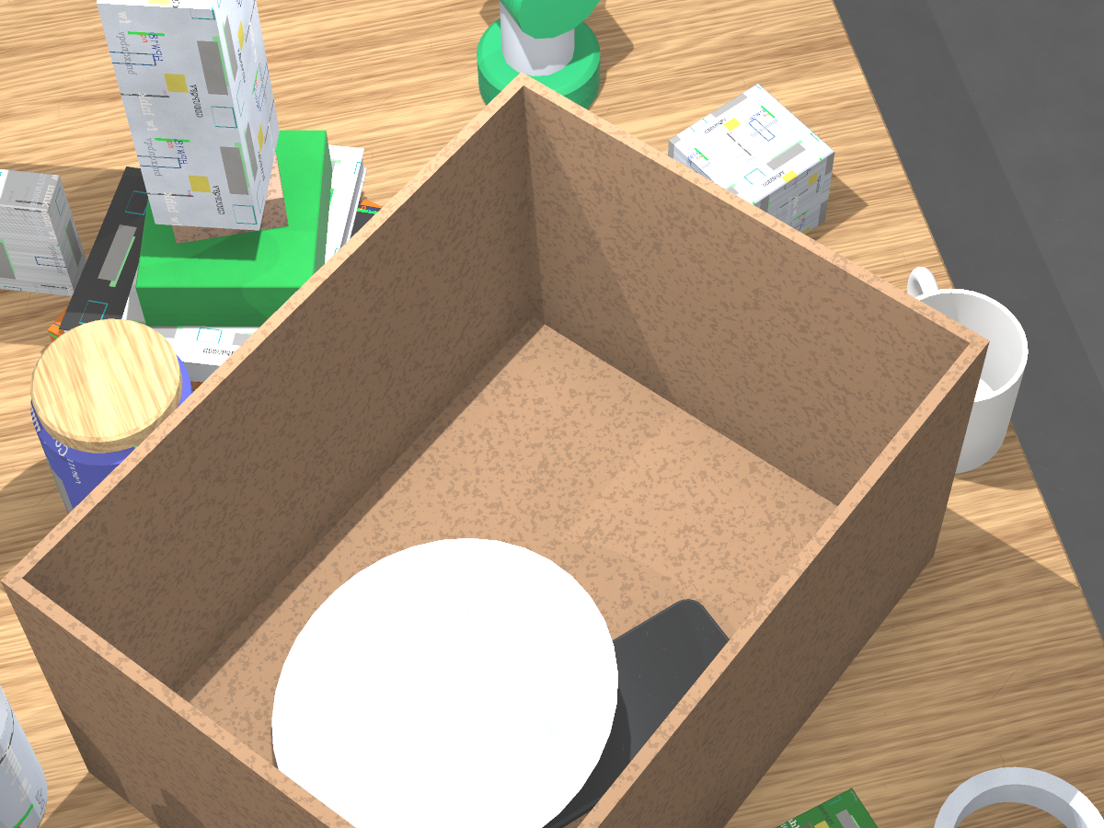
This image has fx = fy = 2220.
> From where this photo was taken, how far away is the spot at <150, 311> in feet?
4.3
> The spot at <951, 307> — depth in feet?
4.3
> What is the distance between the camera and the box located at <196, 106> in feet?
3.9
> what is distance of the plate located at <448, 691> to the camera
Use feet.
4.1
> Tell me how far it is between the box located at <196, 106> and the plate located at <448, 691>. Use feet.
1.1
